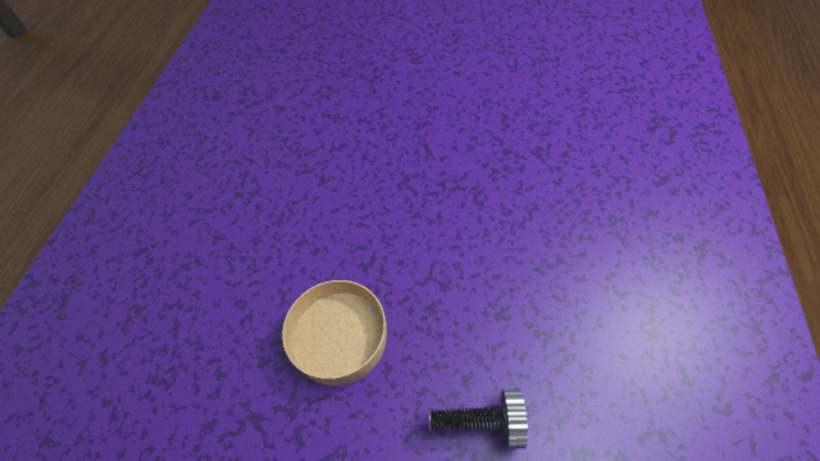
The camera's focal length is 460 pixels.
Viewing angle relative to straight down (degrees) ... 33°
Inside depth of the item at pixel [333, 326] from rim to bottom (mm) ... 25mm
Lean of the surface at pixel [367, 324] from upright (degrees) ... 90°
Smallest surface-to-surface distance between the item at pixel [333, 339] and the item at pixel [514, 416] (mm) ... 66mm
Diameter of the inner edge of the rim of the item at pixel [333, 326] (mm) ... 96mm
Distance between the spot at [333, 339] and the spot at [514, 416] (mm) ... 186mm
